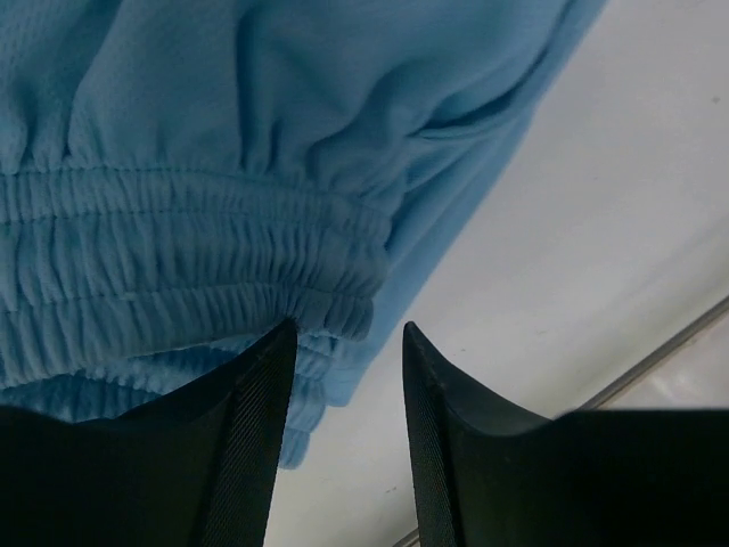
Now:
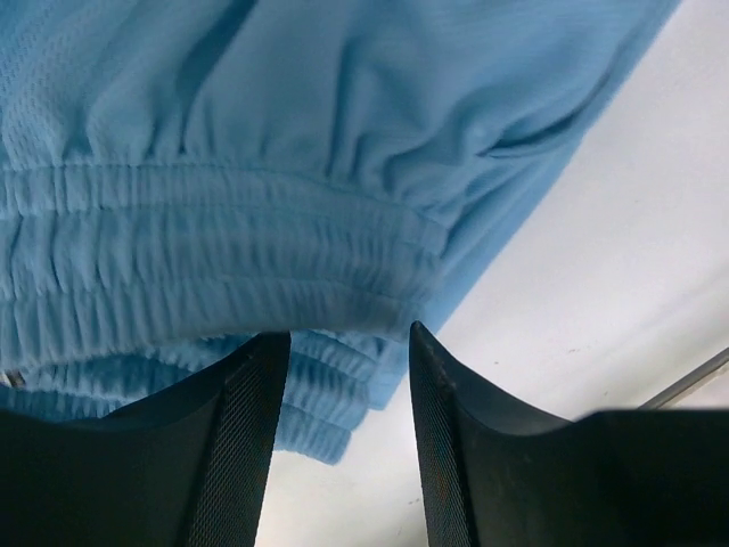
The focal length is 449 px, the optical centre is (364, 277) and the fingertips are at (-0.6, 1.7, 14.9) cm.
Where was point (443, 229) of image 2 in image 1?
[385, 217]
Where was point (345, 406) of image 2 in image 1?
[299, 407]
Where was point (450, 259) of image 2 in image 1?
[399, 248]
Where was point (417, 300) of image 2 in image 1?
[355, 291]
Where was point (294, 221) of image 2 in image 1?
[206, 222]
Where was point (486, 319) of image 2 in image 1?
[449, 306]
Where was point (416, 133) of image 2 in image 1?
[335, 117]
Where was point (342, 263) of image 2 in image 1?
[265, 261]
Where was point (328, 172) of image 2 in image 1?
[243, 166]
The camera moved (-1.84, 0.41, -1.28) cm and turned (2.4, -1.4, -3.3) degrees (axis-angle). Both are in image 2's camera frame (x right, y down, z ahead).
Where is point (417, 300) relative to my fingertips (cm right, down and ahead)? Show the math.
In image 1: (355, 291)
Lens distortion: small
Corrected for the turn = (355, 291) rotated by (-2.4, 1.4, 3.3) degrees = (365, 310)
Parallax in x = 365 − 417 = -52 px
Pixels from centre = 365 − 364 = 1 px
Depth = (focal length × move right − pixels from centre × move ahead) / parallax = (449 × (-1.84) − 1 × (-1.28)) / (-52) = (-826.16 − (-1.28)) / (-52) = -824.88 / (-52) = 15.9 cm
Right of the camera = (x − centre x) × depth / focal length = (417 − 364) × 15.9 / 449 = 1.9 cm
Down from the camera = (y − centre y) × depth / focal length = (300 − 277) × 15.9 / 449 = 0.8 cm
From the fingertips = (right, down, depth) − fingertips = (1.9, 0.8, 15.9) − (-0.6, 1.7, 14.9) = (2.5, -0.9, 1.0) cm
Between the fingers? maybe
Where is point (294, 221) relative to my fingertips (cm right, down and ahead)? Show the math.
In image 1: (206, 222)
Lens distortion: small
Corrected for the turn = (206, 222) rotated by (-2.4, 1.4, 3.3) degrees = (222, 233)
Parallax in x = 222 − 294 = -72 px
Pixels from centre = 222 − 364 = -142 px
Depth = (focal length × move right − pixels from centre × move ahead) / parallax = (449 × (-1.84) − (-142) × (-1.28)) / (-72) = (-826.16 − 181.76) / (-72) = -1007.92 / (-72) = 14.0 cm
Right of the camera = (x − centre x) × depth / focal length = (294 − 364) × 14.0 / 449 = -2.2 cm
Down from the camera = (y − centre y) × depth / focal length = (221 − 277) × 14.0 / 449 = -1.7 cm
From the fingertips = (right, down, depth) − fingertips = (-2.2, -1.7, 14.0) − (-0.6, 1.7, 14.9) = (-1.6, -3.4, -0.9) cm
Between the fingers? no
